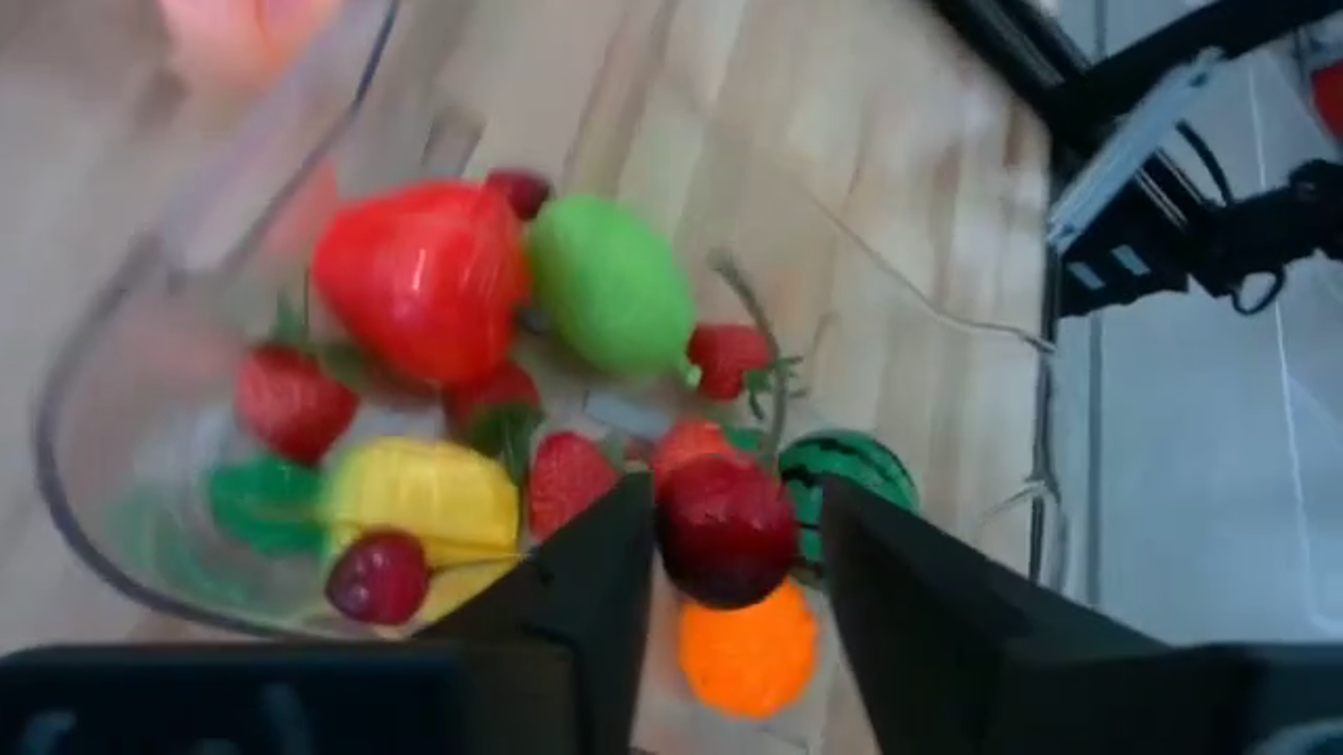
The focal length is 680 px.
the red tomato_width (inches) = 2.2
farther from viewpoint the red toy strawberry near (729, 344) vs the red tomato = red toy strawberry
